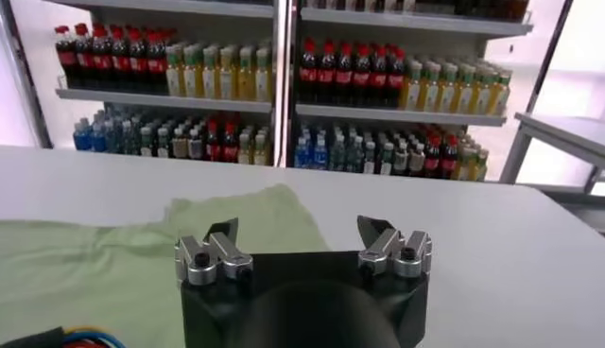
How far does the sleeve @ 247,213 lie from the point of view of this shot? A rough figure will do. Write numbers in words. Forty-one centimetres.
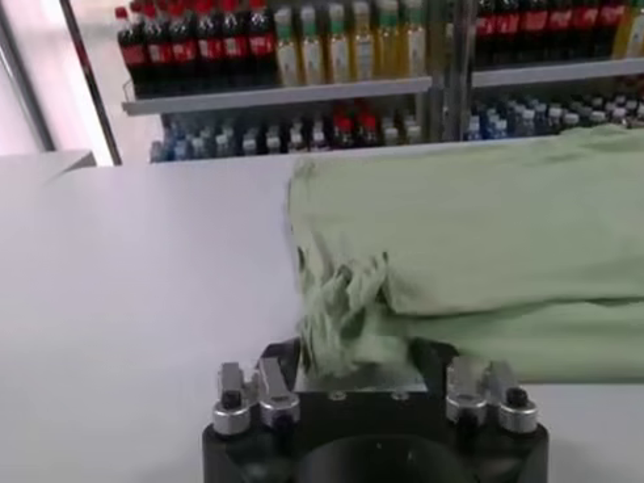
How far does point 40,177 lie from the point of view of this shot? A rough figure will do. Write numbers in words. Fifty-two centimetres.
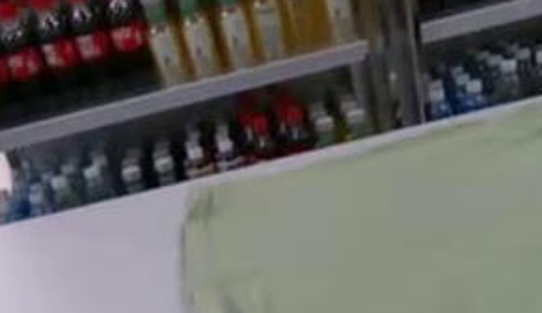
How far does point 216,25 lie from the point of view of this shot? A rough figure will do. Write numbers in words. One hundred thirty centimetres.
